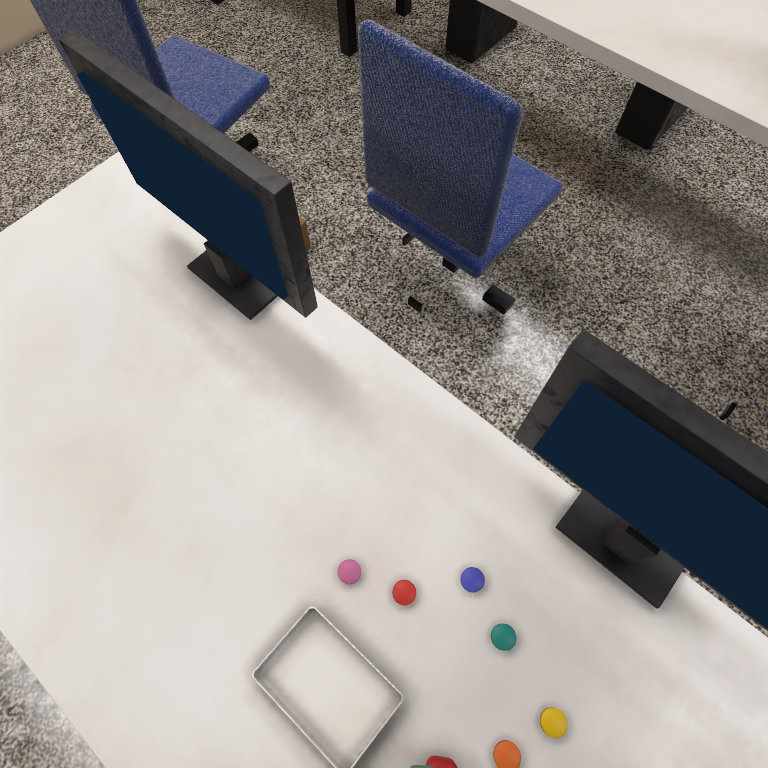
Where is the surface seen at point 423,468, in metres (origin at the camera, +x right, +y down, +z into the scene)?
(0.080, 0.170, 1.124)

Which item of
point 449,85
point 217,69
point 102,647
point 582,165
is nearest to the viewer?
point 102,647

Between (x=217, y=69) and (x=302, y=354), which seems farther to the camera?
(x=217, y=69)

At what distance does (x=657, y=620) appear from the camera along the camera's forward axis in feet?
3.288

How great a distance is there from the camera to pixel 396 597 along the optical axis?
101.1cm

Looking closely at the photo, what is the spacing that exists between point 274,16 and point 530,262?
1.970 meters

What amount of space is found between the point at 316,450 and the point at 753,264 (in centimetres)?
205.2

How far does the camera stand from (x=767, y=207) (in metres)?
2.362

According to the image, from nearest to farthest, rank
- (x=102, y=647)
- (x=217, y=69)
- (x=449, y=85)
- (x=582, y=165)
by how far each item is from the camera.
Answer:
(x=102, y=647) → (x=449, y=85) → (x=217, y=69) → (x=582, y=165)

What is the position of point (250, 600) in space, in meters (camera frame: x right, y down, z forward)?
(-0.244, 0.396, 1.022)

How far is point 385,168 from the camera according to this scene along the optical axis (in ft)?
5.223

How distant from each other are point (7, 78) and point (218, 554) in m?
2.918

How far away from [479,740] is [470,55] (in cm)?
284.0

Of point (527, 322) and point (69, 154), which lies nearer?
point (527, 322)

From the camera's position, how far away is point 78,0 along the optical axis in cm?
150.1

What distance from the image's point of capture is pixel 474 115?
122.8cm

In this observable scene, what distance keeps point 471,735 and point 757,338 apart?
1875 mm

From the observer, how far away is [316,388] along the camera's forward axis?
1200 millimetres

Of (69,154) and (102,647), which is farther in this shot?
(69,154)

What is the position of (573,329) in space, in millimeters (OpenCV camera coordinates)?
(720, -207, 2119)

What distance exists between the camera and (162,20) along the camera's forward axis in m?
2.921

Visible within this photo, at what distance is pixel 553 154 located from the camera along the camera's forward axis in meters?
2.499

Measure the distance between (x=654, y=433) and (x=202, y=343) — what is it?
939 mm
